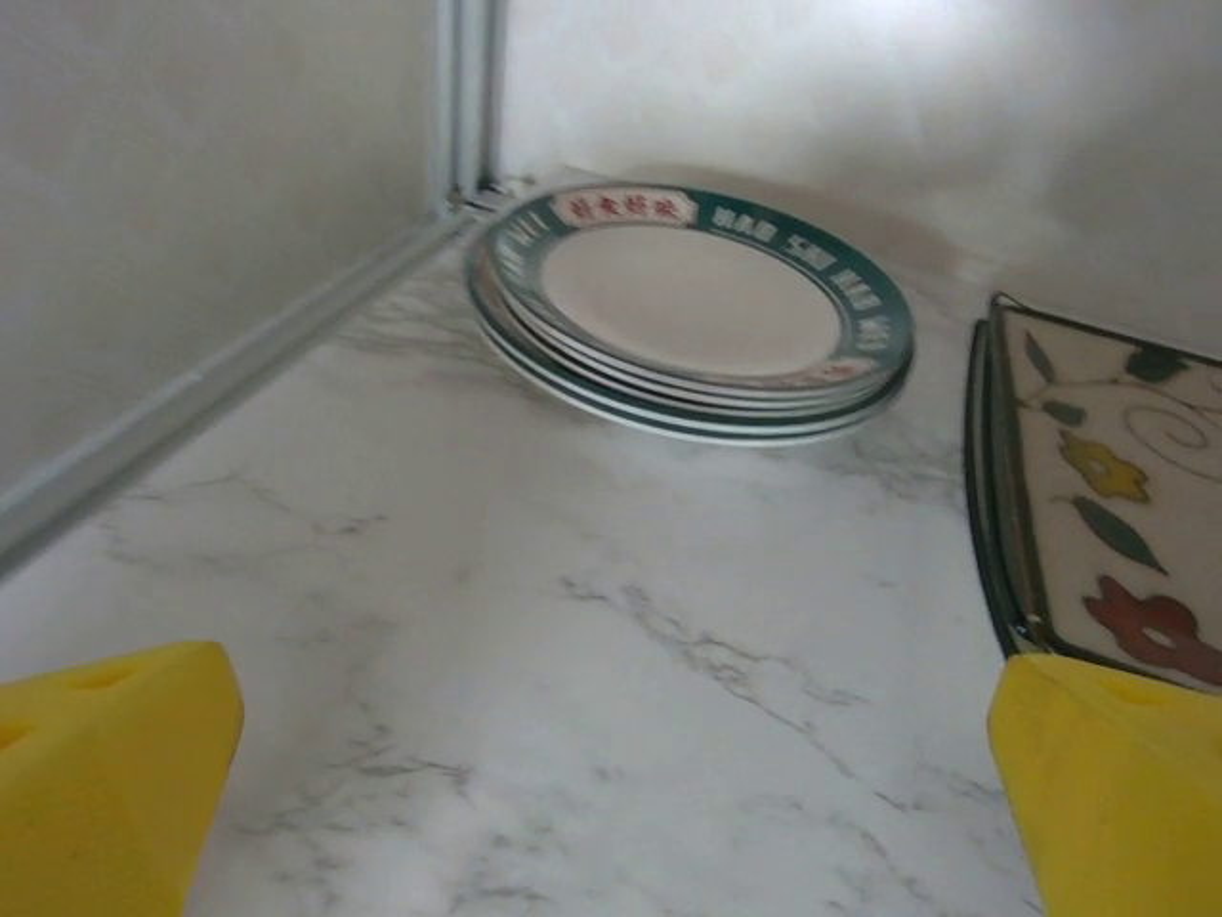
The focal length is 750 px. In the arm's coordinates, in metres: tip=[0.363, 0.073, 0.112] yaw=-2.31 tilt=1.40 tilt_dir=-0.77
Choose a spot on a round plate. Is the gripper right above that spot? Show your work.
Round plate: at (707, 291)
Going straight down, the gripper lands: below the image
Offset right in the image ≈ 0.051 m
Offset up in the image ≈ 0.255 m
Image right, in the arm's axes = (cos(yaw), sin(yaw)) = (cos(-2.31), sin(-2.31)) = (-0.674, -0.739)
Image up, in the arm's axes = (-sin(yaw), cos(yaw)) = (0.739, -0.674)
Move = offset right × image right + offset up × image up = 0.051 × (-0.674, -0.739) + 0.255 × (0.739, -0.674) = (0.154, -0.210) m
Target = tip + move = (0.363, 0.073) + (0.154, -0.210) = (0.517, -0.137) m
Length of the move = √(0.154² + (-0.210)²) = 0.260 m
Lined up (within 0.02 m)? 0.260 ≥ 0.02, so no
